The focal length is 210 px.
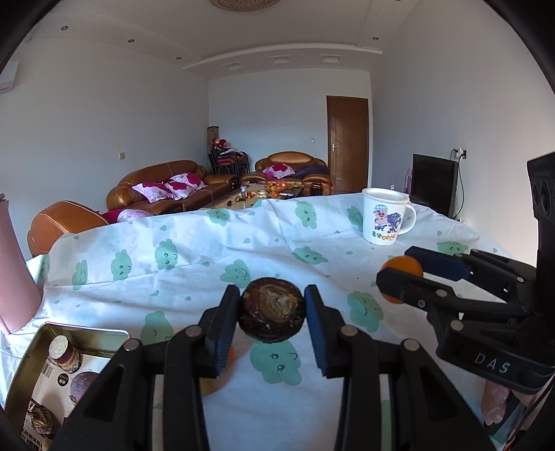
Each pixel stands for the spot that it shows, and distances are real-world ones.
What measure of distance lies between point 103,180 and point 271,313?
2.853m

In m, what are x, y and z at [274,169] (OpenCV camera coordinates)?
(0.051, -1.161, 3.508)

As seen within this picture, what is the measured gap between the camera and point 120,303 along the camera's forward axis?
228 millimetres

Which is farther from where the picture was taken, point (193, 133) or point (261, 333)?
point (193, 133)

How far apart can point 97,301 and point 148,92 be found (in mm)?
3552

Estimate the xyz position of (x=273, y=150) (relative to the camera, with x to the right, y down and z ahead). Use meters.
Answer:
(0.040, -1.798, 4.137)

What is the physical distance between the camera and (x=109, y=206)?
6.520 feet

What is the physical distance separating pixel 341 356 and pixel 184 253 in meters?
0.328

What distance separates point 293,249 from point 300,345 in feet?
0.675

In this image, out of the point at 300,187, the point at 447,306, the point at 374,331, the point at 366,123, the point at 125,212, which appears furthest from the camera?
the point at 366,123

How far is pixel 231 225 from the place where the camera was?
0.379 metres

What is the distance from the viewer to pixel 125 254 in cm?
31.8

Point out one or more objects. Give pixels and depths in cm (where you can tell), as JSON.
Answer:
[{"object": "metal tin", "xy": [20, 378]}, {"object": "dark brown fruit", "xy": [272, 312], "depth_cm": 10.2}]

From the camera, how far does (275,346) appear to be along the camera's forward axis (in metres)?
0.188

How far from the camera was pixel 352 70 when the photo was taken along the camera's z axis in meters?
3.132

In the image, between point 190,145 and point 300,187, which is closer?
point 300,187

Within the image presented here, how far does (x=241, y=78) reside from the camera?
3.639 metres

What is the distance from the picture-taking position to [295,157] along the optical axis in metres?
3.776
